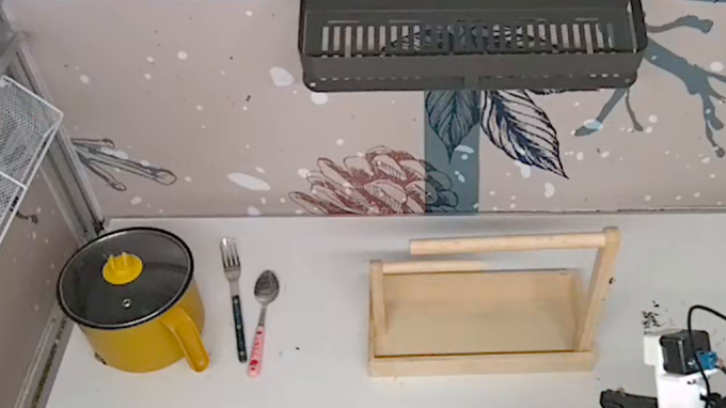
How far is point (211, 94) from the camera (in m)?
1.11
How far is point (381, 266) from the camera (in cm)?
97.5
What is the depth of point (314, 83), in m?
0.92
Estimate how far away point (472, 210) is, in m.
1.27
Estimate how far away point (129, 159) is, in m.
1.19
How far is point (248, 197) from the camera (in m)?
1.24
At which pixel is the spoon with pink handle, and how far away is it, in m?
(267, 285), 1.130 m
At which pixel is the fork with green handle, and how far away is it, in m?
(229, 248), 1.178 m
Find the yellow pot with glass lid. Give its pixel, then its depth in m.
(138, 298), 0.976 m
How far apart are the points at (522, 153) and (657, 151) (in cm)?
20.5
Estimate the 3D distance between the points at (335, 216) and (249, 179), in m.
0.15
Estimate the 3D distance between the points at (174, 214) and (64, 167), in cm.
17.6
